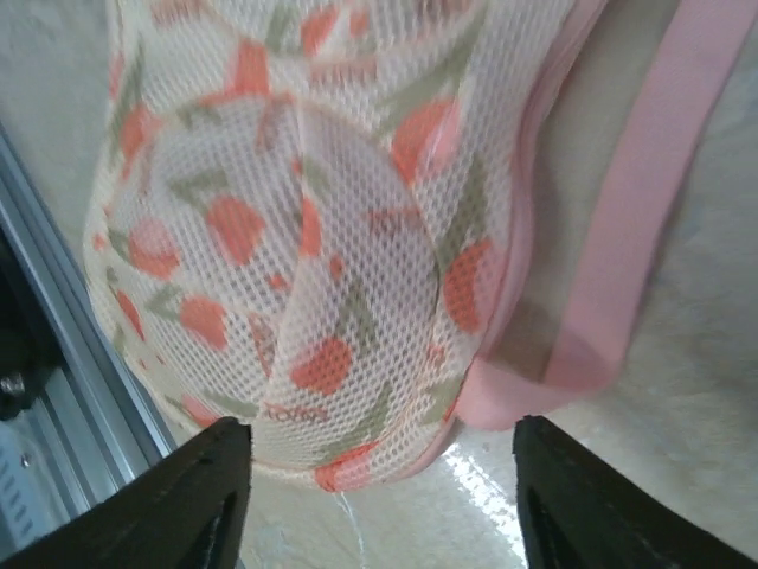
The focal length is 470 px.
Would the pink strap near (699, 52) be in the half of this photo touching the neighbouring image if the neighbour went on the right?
Yes.
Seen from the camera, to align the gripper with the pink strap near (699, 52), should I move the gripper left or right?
Right.
